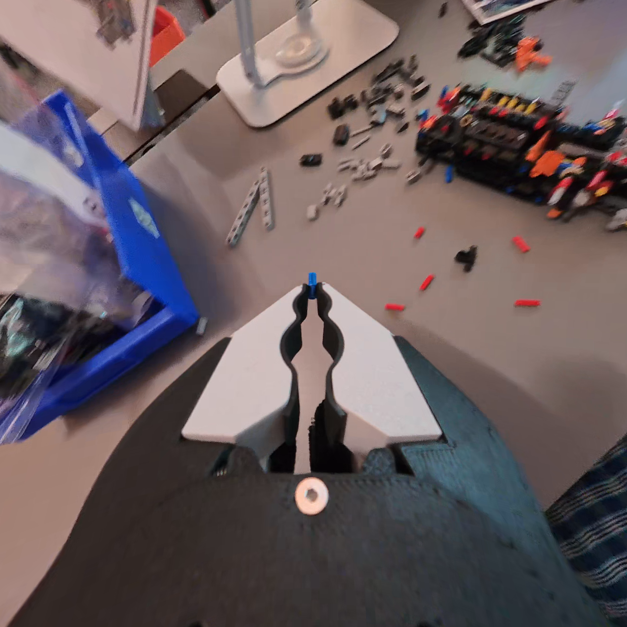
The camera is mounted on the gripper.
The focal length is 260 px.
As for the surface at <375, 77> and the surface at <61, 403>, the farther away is the surface at <375, 77>.
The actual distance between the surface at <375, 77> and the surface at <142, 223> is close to 0.322 metres.
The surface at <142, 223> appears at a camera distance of 0.281 metres.
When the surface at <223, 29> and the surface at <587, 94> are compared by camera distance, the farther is the surface at <223, 29>.
